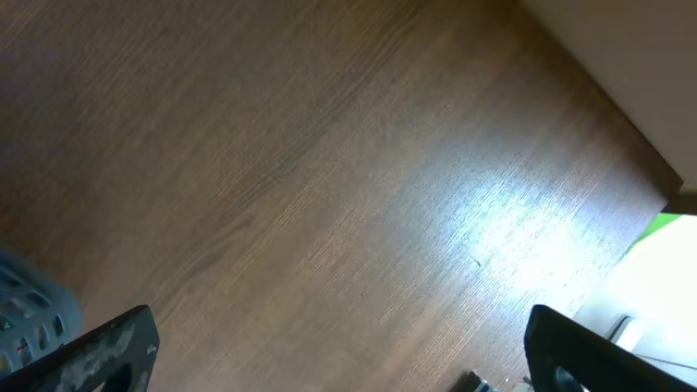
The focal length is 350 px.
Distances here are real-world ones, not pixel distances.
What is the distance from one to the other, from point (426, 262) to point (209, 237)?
0.238 m

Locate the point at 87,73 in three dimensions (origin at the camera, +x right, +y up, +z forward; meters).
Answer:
(-0.249, 0.117, 0.338)

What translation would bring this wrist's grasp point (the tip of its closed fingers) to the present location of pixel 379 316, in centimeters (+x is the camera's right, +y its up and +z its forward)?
(3.9, -10.3, 30.6)

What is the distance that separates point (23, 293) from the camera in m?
0.291

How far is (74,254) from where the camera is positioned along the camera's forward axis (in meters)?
0.350

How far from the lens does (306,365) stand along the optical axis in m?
0.394

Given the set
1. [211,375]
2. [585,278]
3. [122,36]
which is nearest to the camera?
[122,36]

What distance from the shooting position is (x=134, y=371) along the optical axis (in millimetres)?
84

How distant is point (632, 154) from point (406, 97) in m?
0.292

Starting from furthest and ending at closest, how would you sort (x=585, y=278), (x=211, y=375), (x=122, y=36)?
(x=585, y=278) → (x=211, y=375) → (x=122, y=36)

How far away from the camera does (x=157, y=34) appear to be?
1.128ft

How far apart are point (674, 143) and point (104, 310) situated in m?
0.652

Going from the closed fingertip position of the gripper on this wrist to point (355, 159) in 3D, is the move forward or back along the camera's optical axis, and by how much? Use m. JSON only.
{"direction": "forward", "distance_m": 0.286}

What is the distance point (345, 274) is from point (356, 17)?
0.275 m

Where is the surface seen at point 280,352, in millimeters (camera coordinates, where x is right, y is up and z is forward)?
(-71, -174, 388)

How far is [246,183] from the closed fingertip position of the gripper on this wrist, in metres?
0.295

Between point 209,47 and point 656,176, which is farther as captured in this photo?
point 656,176

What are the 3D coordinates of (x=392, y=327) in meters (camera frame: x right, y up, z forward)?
(0.054, -0.152, 0.404)

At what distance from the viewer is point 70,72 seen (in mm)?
336

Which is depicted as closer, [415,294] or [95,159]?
[95,159]

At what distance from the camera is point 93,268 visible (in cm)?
35.3

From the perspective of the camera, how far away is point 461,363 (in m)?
0.420

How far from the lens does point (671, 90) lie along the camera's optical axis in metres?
0.358

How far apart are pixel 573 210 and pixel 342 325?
0.307 meters

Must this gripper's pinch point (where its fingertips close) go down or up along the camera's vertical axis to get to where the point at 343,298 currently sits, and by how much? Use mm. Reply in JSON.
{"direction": "down", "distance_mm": 81}

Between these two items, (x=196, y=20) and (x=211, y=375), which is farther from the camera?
(x=211, y=375)

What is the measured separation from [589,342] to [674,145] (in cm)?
47.7
